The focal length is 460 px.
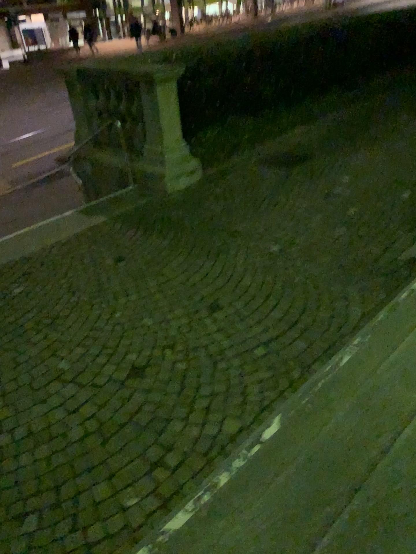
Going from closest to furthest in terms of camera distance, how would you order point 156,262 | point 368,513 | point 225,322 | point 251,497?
point 368,513 → point 251,497 → point 225,322 → point 156,262

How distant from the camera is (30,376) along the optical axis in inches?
123

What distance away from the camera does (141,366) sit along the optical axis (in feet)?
10.1

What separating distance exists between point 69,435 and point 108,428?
23cm

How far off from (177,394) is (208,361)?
0.32 m

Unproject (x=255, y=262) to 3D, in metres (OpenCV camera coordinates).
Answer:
(0.44, -0.08, 4.12)

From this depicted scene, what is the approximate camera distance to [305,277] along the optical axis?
385cm

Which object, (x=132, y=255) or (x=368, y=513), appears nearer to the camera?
(x=368, y=513)

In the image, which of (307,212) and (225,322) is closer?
(225,322)

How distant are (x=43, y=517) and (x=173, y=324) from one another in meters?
1.56

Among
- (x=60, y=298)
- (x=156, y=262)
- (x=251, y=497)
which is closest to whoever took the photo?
(x=251, y=497)

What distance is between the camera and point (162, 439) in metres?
2.53

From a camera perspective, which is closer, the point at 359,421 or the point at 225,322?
the point at 359,421

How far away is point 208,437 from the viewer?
8.18 ft

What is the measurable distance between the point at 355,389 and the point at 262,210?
8.78ft

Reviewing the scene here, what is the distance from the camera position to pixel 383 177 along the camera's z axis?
497cm

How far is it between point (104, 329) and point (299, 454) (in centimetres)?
189

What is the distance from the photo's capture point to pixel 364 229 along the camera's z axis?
4230 mm

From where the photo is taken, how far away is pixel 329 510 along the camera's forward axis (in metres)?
1.75

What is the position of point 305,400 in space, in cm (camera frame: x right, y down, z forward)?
(54, 71, 252)

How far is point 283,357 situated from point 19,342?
201 centimetres

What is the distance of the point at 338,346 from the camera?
2.97m

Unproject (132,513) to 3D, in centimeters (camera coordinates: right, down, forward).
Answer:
(-35, 113, 213)
